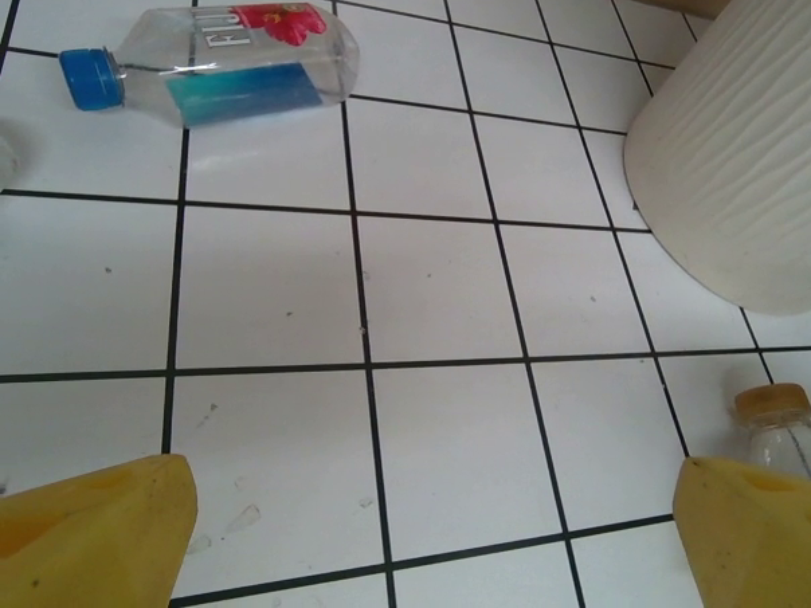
- To widen the gripper's gap from the tan-capped bottle near (784,428), is a move to the left or to the right needed?
= left
- Where the blue-capped bottle near (214,65) currently is, that's where the tan-capped bottle near (784,428) should go; what's the move in the camera's left/right, up/down and forward/back directions? Use centimetres. Use signs: + is right and down and forward.
= [-34.8, -21.6, -3.3]
